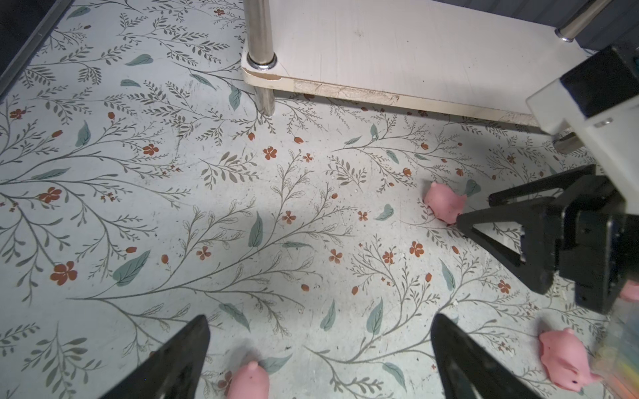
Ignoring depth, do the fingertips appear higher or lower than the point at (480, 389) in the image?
higher
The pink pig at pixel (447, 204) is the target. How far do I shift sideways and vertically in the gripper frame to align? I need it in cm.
14.5 cm to the right and 2.9 cm down
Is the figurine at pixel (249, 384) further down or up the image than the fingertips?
down
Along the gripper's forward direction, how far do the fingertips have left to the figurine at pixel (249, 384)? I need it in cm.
2.8 cm
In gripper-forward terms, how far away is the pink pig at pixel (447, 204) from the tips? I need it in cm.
15.9 cm
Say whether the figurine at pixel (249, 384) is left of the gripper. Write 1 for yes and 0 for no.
1
